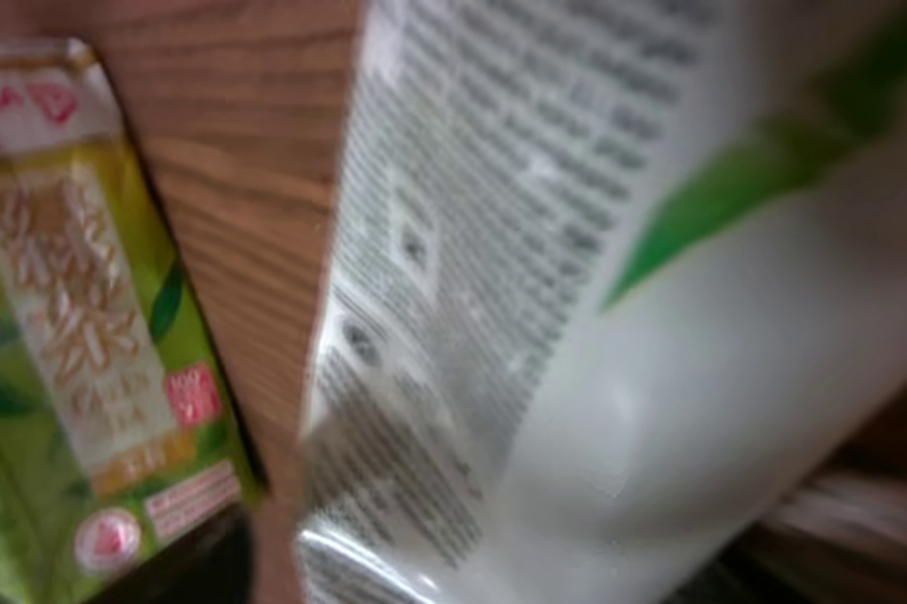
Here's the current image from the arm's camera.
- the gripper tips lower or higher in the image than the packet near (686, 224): lower
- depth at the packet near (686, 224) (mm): 68
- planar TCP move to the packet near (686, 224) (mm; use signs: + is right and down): [27, -53]
